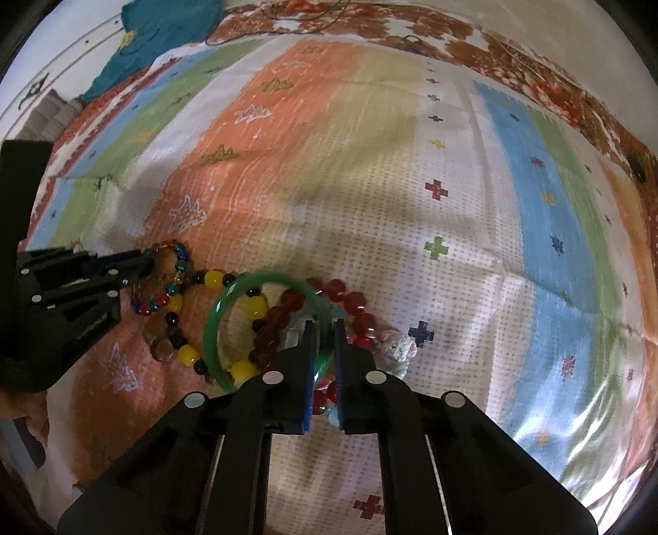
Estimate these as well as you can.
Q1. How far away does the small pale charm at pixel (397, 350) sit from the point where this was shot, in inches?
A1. ~5.2 inches.

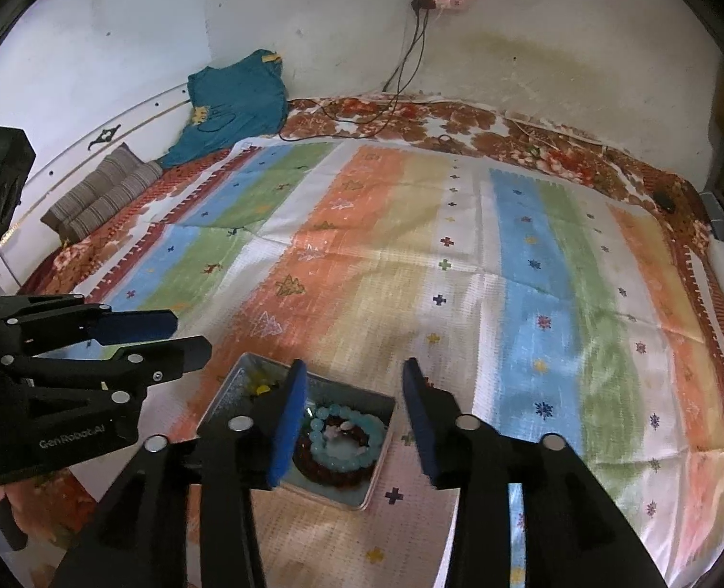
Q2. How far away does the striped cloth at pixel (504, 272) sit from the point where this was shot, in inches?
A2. ~14.8 inches.

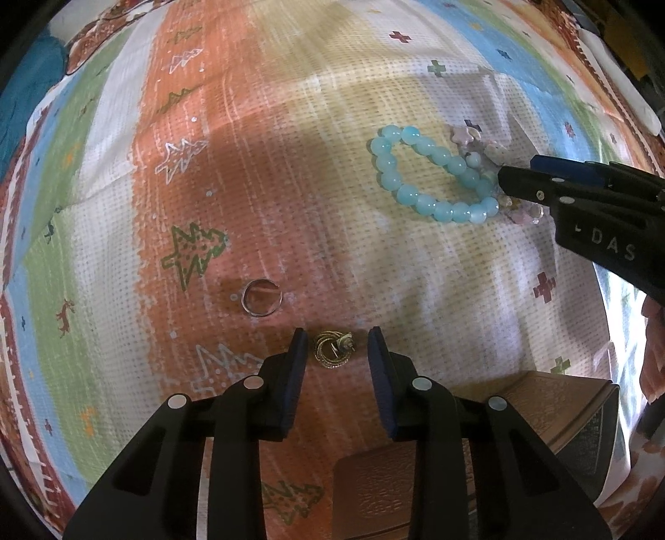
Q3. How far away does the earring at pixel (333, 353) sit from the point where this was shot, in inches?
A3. ~4.6 inches.

